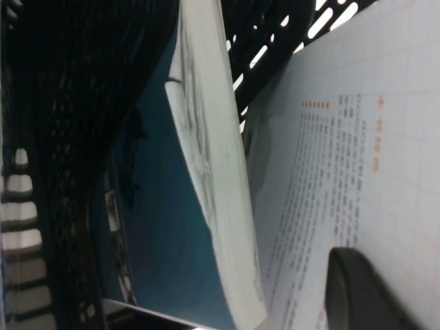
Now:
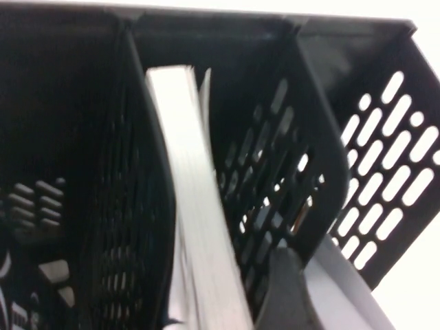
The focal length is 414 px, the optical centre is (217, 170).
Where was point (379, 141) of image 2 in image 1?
[329, 9]
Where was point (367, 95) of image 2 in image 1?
out of view
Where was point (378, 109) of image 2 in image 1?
out of view
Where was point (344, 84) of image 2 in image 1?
out of view
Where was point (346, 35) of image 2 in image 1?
out of view
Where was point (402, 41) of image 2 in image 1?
out of view
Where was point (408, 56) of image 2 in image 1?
out of view
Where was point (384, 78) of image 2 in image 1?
out of view
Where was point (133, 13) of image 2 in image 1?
out of view
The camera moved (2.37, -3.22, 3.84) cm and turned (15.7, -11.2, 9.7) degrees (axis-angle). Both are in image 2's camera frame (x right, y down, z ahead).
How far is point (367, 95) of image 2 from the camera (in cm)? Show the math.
In image 1: out of view, so can't triangulate
Depth by eye ≈ 27.3 cm
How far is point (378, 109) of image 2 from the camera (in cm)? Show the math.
In image 1: out of view, so can't triangulate
Depth by eye ≈ 26.7 cm
